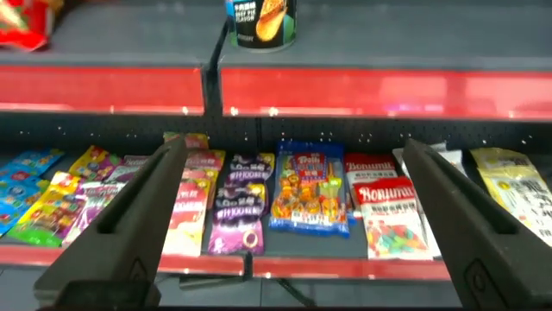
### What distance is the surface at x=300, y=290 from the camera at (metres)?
0.869 m.

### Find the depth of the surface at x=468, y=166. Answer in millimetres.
I'd estimate 685 mm.

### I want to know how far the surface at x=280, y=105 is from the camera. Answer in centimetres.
About 25.2 cm.

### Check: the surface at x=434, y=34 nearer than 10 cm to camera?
no

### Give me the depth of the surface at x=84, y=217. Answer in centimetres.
Looks like 59.8 cm.

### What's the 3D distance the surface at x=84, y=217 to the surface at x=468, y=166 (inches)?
Close to 34.9 in.

